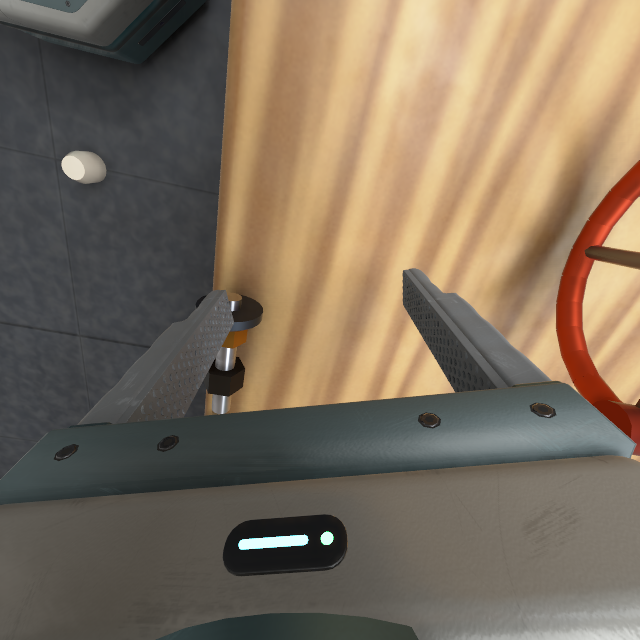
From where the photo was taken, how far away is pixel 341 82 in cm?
21.0

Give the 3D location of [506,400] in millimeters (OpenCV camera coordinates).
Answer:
(42, 18, 73)

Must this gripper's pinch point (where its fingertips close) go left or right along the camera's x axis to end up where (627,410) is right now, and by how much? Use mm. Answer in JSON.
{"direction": "right", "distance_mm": 170}

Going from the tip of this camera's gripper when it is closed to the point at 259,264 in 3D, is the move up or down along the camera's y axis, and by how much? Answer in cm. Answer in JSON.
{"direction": "up", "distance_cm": 3.1}

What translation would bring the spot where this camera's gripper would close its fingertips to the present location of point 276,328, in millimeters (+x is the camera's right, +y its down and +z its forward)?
(-36, 22, 83)

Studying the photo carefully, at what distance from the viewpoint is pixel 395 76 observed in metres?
0.209

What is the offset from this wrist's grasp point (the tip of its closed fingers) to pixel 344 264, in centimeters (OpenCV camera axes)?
(2.3, -3.1, 5.7)

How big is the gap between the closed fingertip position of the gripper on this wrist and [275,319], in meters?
0.088

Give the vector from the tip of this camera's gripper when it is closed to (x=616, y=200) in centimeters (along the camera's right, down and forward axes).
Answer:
(20.0, -6.5, 0.8)

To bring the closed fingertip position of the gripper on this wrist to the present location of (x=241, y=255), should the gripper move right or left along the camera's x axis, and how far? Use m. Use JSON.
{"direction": "left", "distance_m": 0.060}

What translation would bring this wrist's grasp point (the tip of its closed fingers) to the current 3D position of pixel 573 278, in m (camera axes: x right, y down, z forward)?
(0.189, -0.016, 0.031)

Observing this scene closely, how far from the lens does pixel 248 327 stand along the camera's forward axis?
236 mm

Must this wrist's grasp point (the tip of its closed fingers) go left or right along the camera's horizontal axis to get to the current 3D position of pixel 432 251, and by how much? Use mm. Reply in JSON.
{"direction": "right", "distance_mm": 93}

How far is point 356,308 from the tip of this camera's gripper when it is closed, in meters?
0.082

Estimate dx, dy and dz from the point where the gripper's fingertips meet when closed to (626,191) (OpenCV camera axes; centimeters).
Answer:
(20.2, -6.9, 0.3)

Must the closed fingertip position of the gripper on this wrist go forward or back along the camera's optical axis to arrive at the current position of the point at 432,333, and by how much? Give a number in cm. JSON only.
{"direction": "back", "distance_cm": 5.9}

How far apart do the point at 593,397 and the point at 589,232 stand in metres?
0.115

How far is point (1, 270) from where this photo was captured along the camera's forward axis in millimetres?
1090
